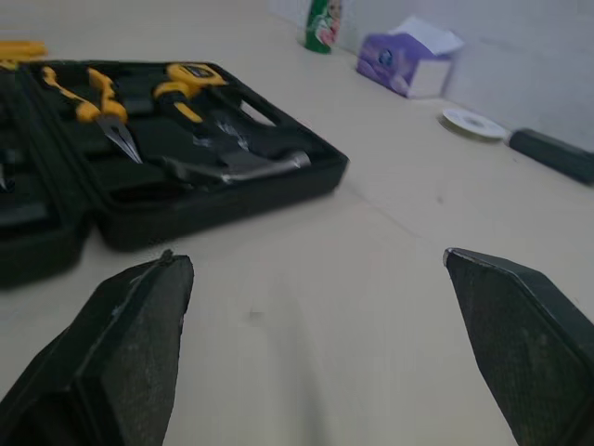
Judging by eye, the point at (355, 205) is 29.2 centimetres from the camera.
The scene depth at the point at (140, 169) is 23.1 centimetres.
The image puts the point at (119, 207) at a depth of 19.2 centimetres.
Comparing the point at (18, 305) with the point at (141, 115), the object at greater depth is the point at (141, 115).
